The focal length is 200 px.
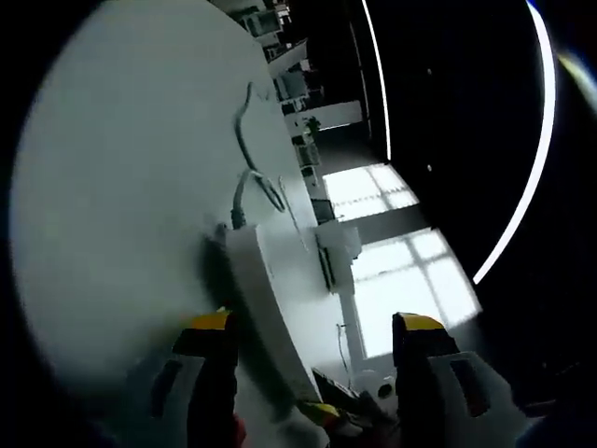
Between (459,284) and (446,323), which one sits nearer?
(446,323)

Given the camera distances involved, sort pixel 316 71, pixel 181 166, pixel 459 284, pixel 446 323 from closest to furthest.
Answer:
pixel 181 166, pixel 446 323, pixel 459 284, pixel 316 71

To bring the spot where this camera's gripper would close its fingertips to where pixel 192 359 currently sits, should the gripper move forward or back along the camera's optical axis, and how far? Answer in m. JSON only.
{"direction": "back", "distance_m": 0.069}

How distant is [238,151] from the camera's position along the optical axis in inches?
9.42

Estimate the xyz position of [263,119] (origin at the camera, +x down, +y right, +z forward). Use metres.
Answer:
(-0.260, -0.119, 0.427)

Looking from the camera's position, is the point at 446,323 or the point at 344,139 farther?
the point at 344,139

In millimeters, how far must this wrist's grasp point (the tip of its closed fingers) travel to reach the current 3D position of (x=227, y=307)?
70

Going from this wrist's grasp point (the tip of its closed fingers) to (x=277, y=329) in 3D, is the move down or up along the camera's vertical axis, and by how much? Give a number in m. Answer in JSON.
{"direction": "down", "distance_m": 0.030}

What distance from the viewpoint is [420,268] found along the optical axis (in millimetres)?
2537

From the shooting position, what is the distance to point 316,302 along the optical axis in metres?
0.57

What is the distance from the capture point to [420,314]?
209.8 centimetres

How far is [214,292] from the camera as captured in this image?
130 millimetres

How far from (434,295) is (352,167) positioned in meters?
3.50

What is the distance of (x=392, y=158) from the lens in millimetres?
4178

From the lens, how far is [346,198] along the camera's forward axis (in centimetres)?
394.1

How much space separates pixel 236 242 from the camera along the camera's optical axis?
125mm

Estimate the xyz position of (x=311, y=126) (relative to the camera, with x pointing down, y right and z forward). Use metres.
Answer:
(-1.761, -0.011, 3.239)

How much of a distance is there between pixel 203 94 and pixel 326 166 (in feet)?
16.31

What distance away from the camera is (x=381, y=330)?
2.11 meters

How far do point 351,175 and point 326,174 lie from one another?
25.16 inches

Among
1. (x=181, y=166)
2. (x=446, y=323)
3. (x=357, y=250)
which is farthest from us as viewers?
(x=446, y=323)

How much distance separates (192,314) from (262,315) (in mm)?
52

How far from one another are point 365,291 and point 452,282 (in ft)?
4.41

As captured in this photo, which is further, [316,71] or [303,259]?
[316,71]

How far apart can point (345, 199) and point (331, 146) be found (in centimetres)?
225.4

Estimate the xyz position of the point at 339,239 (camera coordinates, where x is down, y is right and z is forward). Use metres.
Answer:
(0.083, 0.150, 1.070)

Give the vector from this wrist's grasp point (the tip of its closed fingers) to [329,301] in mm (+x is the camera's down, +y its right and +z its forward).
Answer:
(341, 95, 824)
